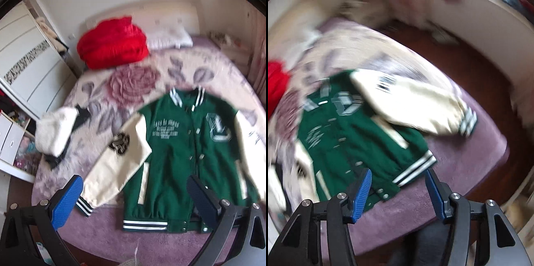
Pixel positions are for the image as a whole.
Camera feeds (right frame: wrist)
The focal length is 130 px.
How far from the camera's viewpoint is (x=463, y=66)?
100.9 centimetres

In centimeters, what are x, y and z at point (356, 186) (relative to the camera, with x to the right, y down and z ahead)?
(-3.3, 4.0, 8.6)

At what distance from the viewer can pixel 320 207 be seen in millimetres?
60

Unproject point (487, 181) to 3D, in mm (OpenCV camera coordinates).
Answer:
(734, 398, 841)

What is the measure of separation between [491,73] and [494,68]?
0.306ft

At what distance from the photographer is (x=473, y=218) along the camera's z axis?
2.50 inches

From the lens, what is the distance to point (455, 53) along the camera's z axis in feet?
3.452

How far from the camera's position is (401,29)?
4.136 feet

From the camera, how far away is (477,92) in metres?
0.938

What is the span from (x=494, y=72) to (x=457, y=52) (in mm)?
437

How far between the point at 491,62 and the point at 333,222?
1.491 m

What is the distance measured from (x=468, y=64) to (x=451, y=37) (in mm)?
433

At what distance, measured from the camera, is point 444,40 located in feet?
3.557

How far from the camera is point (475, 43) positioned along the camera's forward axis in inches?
34.85

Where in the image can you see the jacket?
(350, 135)
